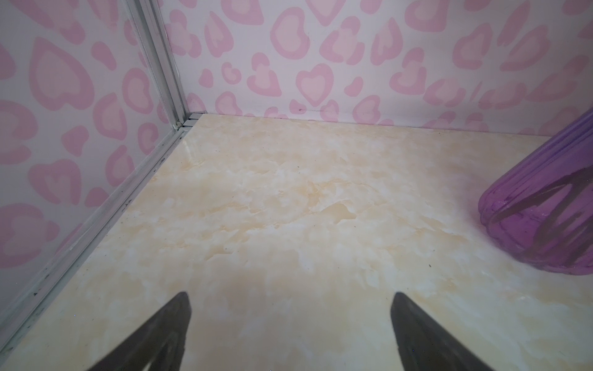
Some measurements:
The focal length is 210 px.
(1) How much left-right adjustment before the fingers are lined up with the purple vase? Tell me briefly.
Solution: Just about 0.233m to the right.
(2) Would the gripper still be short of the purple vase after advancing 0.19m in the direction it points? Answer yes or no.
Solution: no
